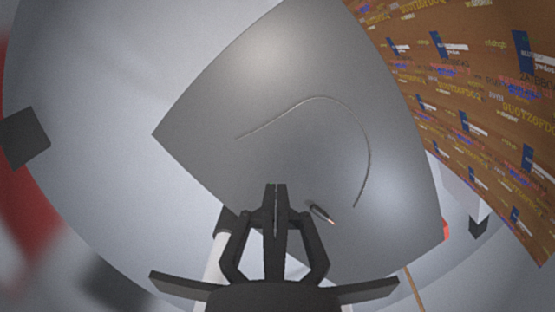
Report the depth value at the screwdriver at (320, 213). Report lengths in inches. It's roughly 19.3 in from the lens.
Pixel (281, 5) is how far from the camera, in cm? Roughly 30.0 cm.
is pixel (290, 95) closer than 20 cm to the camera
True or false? false
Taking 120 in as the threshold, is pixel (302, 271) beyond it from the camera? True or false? false
